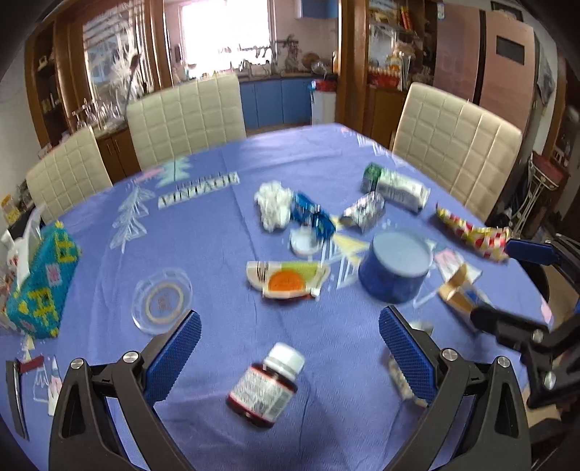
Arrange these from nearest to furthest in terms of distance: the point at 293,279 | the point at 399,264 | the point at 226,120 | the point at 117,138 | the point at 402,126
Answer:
1. the point at 399,264
2. the point at 293,279
3. the point at 402,126
4. the point at 226,120
5. the point at 117,138

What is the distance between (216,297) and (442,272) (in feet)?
0.940

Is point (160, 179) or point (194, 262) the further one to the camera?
point (160, 179)

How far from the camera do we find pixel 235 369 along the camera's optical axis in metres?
0.184

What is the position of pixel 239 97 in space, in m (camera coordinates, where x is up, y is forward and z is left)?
(0.482, 0.589, 0.163)

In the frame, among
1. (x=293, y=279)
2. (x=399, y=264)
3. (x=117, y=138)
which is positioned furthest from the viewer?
(x=117, y=138)

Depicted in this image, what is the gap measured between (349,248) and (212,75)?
338.8 centimetres

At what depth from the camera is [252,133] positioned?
2.723 metres

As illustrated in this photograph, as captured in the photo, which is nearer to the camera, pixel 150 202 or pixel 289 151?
pixel 150 202

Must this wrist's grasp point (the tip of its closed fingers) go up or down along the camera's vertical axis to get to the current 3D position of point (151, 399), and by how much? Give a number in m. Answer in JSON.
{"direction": "down", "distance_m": 0.020}

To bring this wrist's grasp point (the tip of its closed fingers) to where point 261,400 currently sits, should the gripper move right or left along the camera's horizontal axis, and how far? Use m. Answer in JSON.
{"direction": "left", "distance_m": 0.020}

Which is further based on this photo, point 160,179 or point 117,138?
point 117,138

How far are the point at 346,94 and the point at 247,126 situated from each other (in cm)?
159.6

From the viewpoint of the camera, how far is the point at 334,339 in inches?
7.92

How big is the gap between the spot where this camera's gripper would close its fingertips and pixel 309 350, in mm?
93

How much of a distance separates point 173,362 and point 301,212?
25.3 cm

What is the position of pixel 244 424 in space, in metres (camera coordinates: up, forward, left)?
(-0.156, 0.146, 0.040)

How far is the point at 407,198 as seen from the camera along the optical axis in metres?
0.316

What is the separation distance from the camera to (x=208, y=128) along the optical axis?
2.056 feet

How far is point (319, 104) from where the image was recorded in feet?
5.963

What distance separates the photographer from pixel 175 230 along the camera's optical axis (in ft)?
1.044

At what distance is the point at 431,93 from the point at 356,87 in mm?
1396

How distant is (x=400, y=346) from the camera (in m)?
0.086

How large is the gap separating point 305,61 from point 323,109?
5.889 ft

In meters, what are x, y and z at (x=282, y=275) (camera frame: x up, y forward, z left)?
(-0.029, 0.228, 0.007)

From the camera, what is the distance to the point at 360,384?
0.169m

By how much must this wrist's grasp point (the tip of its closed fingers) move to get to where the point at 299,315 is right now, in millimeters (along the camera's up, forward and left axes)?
(-36, 91, -10)
